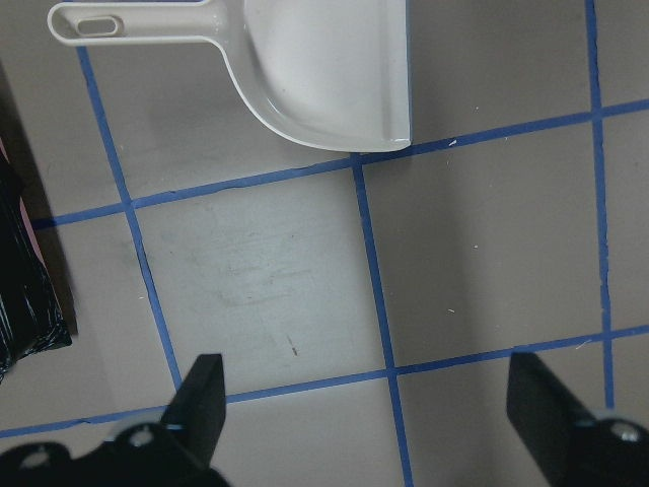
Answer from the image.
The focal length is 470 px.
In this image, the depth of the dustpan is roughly 449 millimeters.
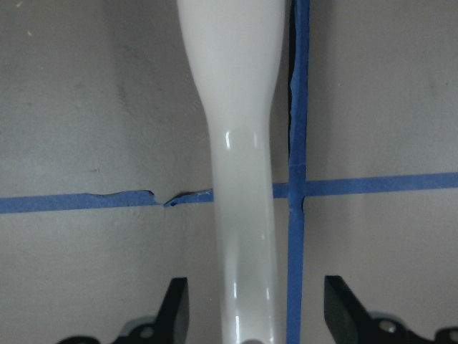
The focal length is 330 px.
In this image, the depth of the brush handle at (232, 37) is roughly 112 millimeters.
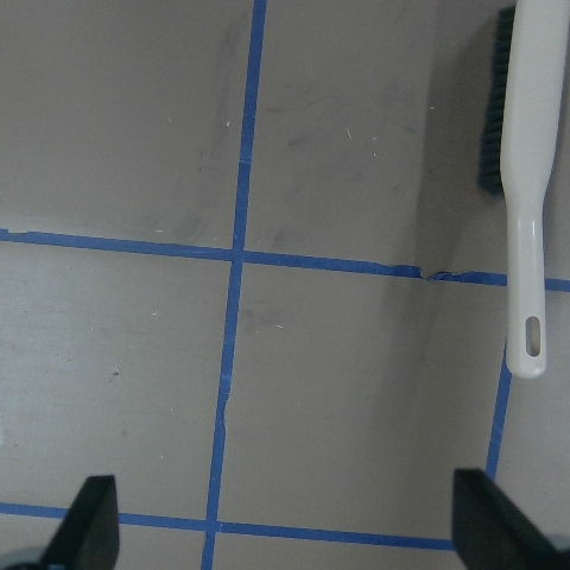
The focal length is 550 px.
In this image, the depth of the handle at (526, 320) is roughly 378 millimeters.
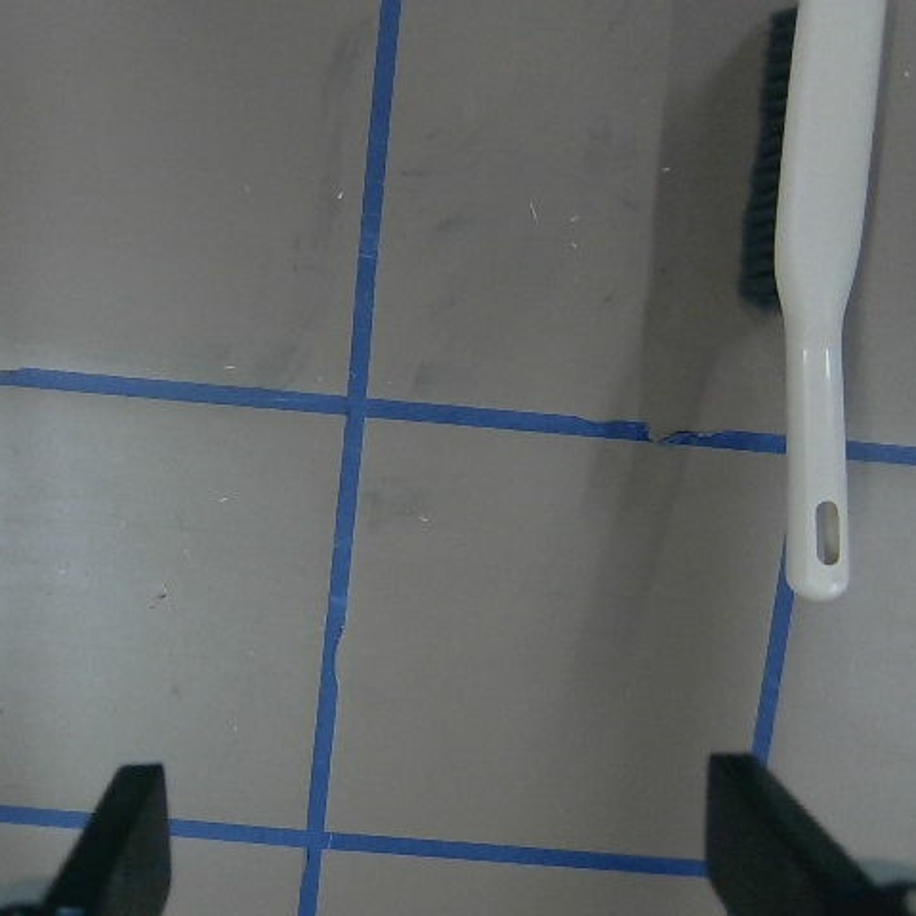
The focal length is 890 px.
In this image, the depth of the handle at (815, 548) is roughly 379 millimeters.
